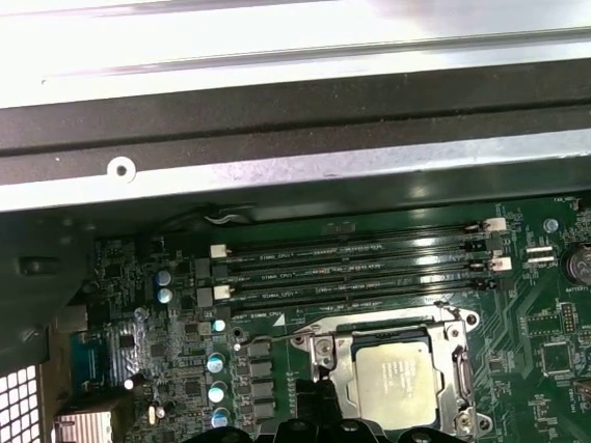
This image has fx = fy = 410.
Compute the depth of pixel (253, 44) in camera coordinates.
10.0 inches.
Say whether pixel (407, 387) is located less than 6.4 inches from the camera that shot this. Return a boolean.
False
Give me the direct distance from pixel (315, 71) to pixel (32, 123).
8.1 inches.
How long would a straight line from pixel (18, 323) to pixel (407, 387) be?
6.9 inches.
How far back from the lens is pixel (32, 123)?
2.9 inches.
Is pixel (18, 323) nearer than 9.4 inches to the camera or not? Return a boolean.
True
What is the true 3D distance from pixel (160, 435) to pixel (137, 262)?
3.6 inches.
